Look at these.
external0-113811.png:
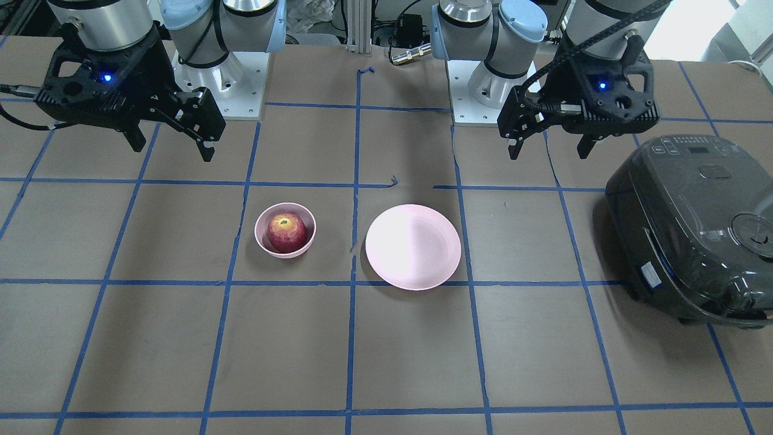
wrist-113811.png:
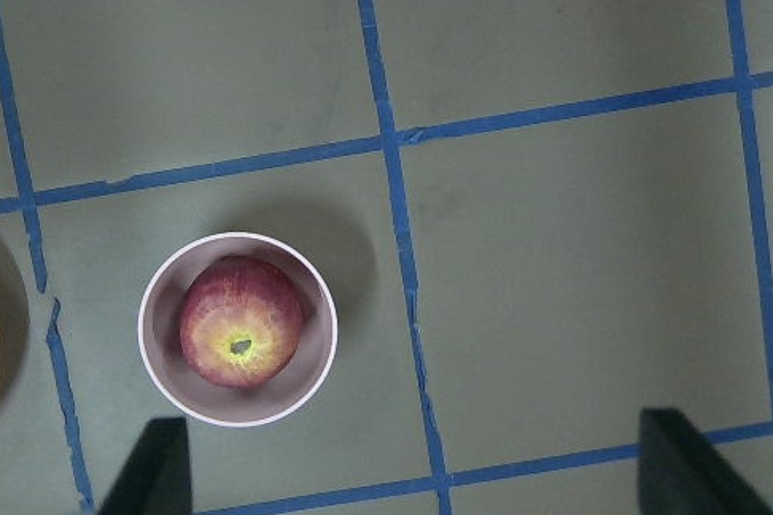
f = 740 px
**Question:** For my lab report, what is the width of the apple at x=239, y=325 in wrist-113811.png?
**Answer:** 73 millimetres

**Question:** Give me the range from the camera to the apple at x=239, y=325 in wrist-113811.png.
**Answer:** 435 millimetres

